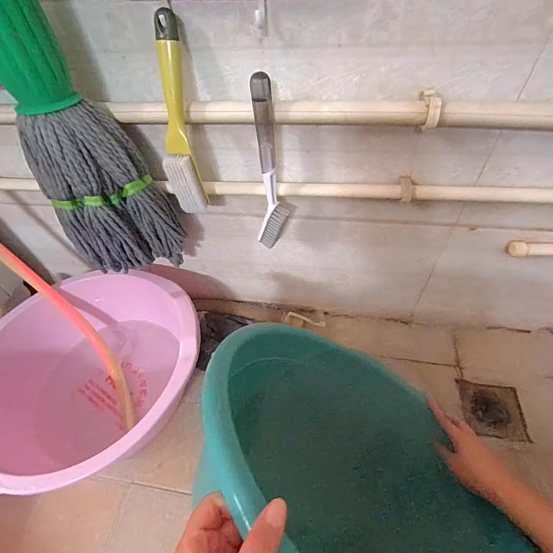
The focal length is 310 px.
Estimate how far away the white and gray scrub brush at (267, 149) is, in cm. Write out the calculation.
Edges: (262, 71), (272, 247)
Actual size parallel to the image plane ≈ 24.2 cm
Apparent size = √((272 - 262)² + (247 - 71)²) = 176 px
Distance from the camera = focal length · actual size / apparent size = 310 · 24.2 / 176 = 42.6 cm
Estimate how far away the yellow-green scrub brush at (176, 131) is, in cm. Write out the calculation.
Edges: (158, 8), (192, 214)
Actual size parallel to the image plane ≈ 26.0 cm
Apparent size = √((192 - 158)² + (214 - 8)²) = 209 px
Distance from the camera = focal length · actual size / apparent size = 310 · 26.0 / 209 = 38.6 cm
